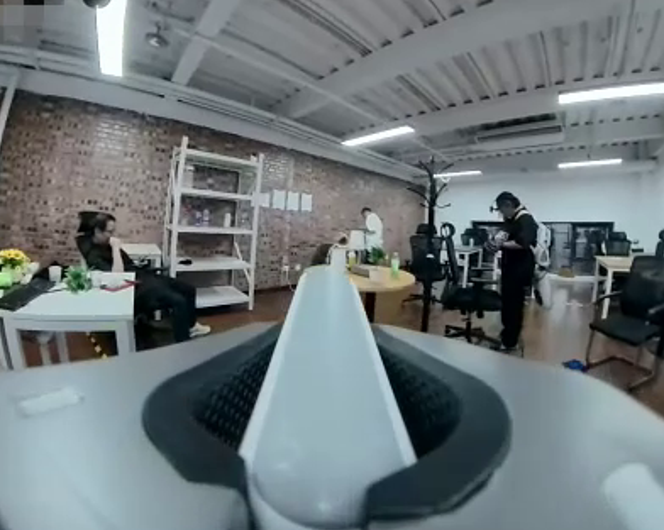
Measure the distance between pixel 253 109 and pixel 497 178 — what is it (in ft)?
16.647

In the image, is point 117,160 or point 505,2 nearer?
point 505,2

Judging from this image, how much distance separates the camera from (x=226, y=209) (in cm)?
337.0

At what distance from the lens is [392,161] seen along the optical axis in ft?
16.547

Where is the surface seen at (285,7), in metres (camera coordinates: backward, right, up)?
(-1.414, -0.407, 2.093)

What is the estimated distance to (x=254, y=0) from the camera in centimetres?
132.1

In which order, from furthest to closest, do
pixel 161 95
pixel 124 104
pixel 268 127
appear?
pixel 268 127 → pixel 161 95 → pixel 124 104

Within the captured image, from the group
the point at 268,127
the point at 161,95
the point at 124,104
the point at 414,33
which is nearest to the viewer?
the point at 414,33

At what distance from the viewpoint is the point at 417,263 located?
3.737 m

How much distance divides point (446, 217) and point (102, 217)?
623.4 cm

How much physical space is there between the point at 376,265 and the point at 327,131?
3.501m

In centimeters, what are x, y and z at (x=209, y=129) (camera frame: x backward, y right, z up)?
(-295.1, -171.4, 177.6)

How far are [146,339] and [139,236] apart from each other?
1338mm

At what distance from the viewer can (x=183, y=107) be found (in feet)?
8.484

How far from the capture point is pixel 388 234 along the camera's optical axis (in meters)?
6.080

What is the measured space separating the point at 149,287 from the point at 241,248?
1886mm

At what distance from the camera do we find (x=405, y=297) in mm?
4214

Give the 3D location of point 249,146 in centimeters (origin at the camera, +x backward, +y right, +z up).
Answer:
(-341.7, -124.9, 172.2)

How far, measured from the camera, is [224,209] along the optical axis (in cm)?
336.1

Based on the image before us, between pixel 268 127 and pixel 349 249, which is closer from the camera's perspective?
pixel 349 249

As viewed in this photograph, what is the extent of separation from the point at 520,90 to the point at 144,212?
16.661ft

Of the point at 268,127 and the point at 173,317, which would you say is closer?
the point at 173,317

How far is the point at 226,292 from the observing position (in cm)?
334.1
